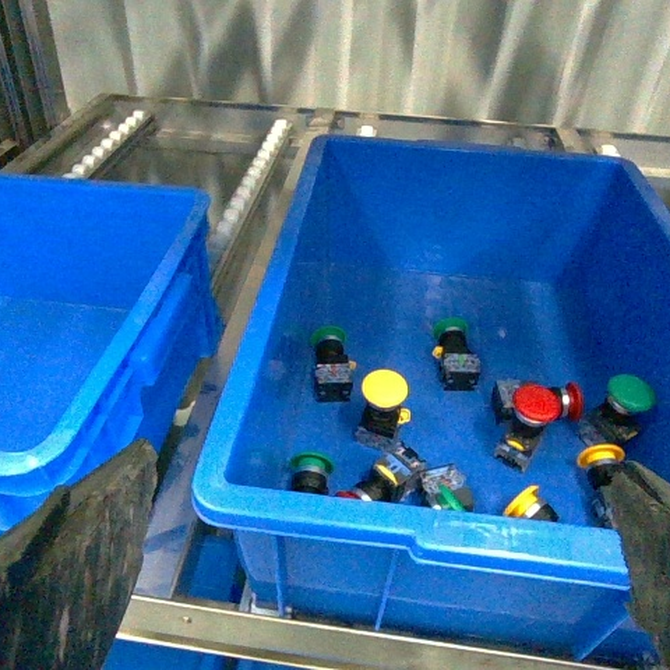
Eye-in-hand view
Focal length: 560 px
### If the robot clears objects from left to right in the image, which does it pick first, the yellow cap located at (385, 387) or the red button located at (538, 404)?
the yellow cap

### If this image were projected onto a thin screen and watched from behind the screen, would the red button located at (538, 404) appear to the left or right of the yellow cap located at (385, 387)?
left

